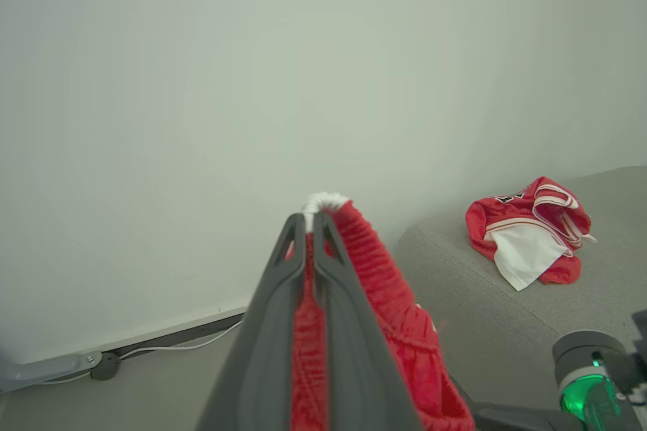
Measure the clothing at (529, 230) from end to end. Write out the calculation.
Real span: about 15.1 cm
Edges: (516, 193), (549, 282)
Apparent span = sqrt((549 - 516)^2 + (282 - 193)^2) = 95 px
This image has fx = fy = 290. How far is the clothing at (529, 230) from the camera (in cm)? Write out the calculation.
Depth = focal length * real span / apparent span = 290 * 15.1 / 95 = 46.1 cm
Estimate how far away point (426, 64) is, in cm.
61.1
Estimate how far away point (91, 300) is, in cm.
56.3
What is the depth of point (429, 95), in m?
0.654
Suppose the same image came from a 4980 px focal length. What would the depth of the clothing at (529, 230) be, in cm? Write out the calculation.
Depth = focal length * real span / apparent span = 4980 * 15.1 / 95 = 791.6 cm
